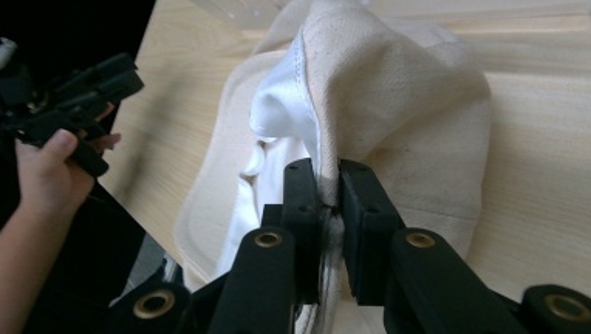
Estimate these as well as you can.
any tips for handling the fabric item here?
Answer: Grip it gently by the doubled edge and move slowly so the soft fabric doesn't slip or bunch up.
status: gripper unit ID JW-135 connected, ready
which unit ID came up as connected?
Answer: The connected gripper unit is JW-135.
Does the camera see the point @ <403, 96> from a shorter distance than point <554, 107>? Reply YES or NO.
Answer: YES
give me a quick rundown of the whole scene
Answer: A black two-fingered gripper is pinching the edge of a cream fabric item with a white lining, over a light wood surface. At the left, a person's hand is holding another black device against a dark background.
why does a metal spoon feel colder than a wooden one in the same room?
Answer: Metal conducts heat away from your hand faster than wood does, so it feels colder at the same temperature.
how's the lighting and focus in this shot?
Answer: Dim and a bit soft.
